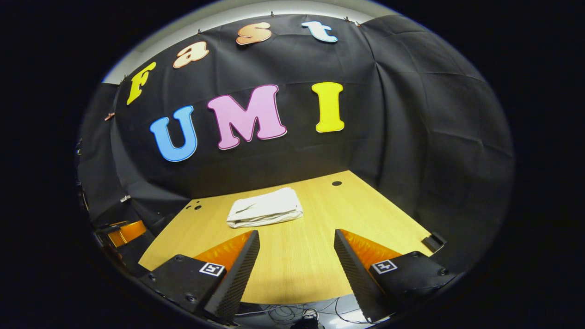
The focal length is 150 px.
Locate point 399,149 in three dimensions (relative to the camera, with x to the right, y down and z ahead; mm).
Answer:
(626, -108, 702)

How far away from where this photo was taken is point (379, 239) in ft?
1.11

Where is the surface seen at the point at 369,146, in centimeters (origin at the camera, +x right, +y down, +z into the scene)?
(47.4, -12.8, 82.3)

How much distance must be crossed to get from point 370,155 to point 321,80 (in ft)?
1.93

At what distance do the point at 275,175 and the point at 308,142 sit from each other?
281mm

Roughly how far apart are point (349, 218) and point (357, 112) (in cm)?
65.4

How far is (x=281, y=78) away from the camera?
617 millimetres

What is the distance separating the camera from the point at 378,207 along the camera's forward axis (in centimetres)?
48.9

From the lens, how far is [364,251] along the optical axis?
8.9cm

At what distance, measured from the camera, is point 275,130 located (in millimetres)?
722

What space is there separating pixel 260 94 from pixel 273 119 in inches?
6.46

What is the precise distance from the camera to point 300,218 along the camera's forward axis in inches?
21.35

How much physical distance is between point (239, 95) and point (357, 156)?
782mm

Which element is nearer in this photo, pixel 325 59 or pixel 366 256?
pixel 366 256

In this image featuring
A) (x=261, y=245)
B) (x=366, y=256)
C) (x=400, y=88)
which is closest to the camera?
(x=366, y=256)

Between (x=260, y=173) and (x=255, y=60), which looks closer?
(x=255, y=60)

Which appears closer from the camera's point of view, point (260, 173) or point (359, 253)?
point (359, 253)

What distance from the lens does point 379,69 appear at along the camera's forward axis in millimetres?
628

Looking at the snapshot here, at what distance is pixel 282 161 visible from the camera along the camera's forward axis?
808 millimetres

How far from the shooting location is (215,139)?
0.68 metres

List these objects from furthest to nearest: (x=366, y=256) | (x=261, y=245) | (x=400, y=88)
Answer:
(x=400, y=88) > (x=261, y=245) > (x=366, y=256)

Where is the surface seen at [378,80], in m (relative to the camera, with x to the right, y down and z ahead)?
(0.541, -0.607, 0.672)

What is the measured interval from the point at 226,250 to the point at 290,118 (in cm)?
70.7
